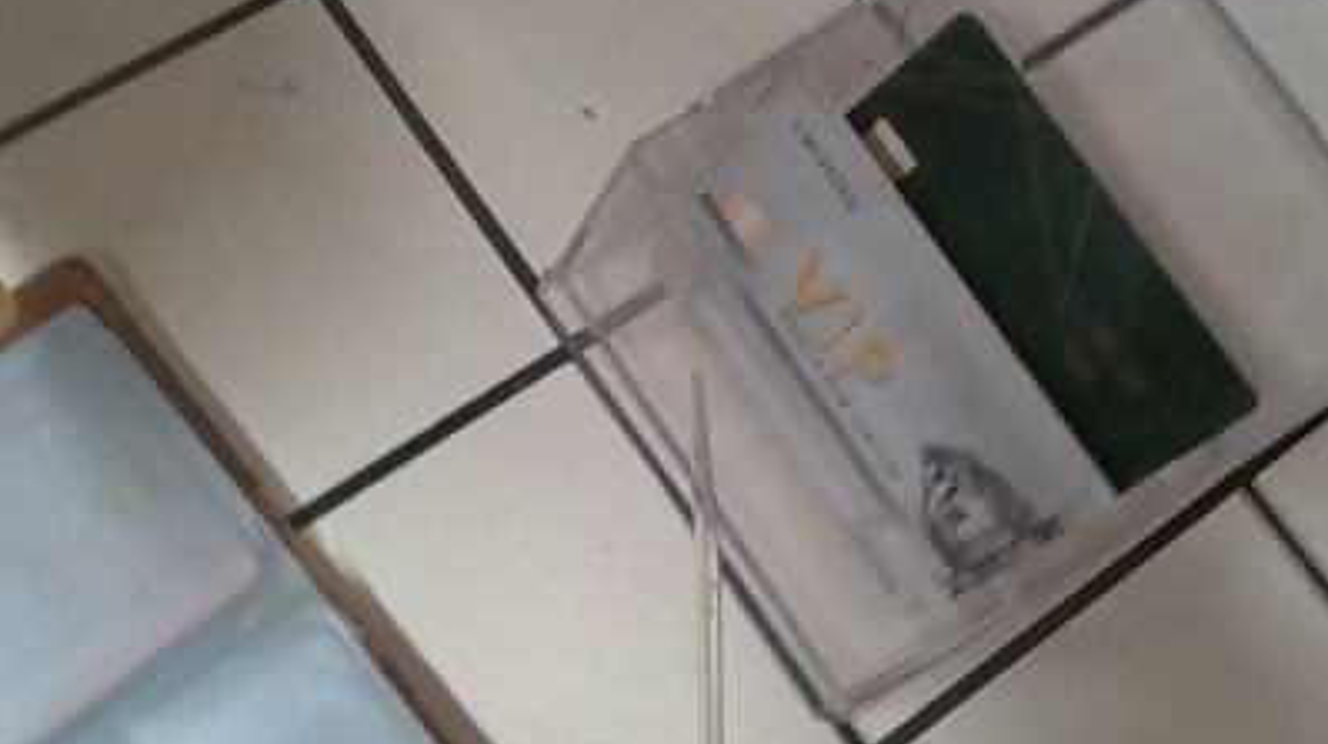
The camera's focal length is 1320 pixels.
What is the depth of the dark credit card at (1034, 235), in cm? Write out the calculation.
Actual size ≈ 8.4 cm
Endpoints: (908, 62), (1190, 447)
Size in the image = √((1190 - 908)² + (447 - 62)²) = 477 px
Distance = focal length × actual size / size in the image = 1320 × 8.4 / 477 = 23.2 cm
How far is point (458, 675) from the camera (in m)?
0.25
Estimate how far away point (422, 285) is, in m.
0.27
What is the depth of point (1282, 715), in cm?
26.3
